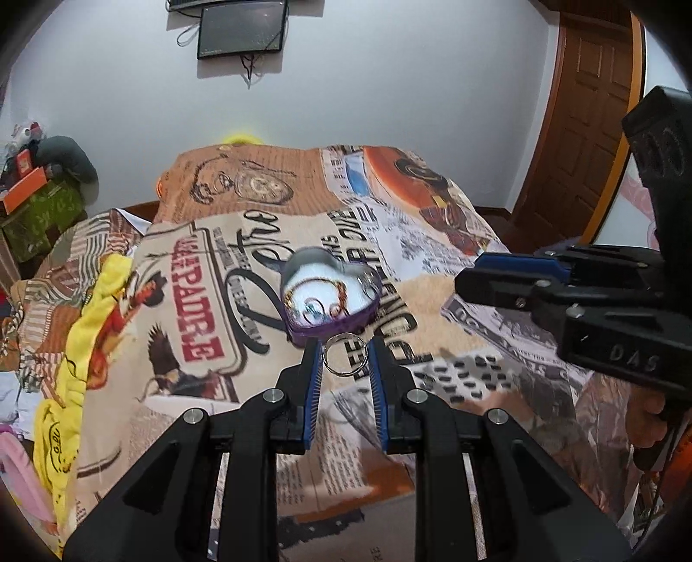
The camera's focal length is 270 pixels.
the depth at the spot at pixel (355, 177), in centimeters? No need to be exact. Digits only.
67
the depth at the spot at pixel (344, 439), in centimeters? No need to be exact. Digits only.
15
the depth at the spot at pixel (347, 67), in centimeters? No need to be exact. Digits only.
102
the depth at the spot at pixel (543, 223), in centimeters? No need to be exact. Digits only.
161
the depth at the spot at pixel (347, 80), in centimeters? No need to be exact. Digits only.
106
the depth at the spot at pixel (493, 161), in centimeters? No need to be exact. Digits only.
164
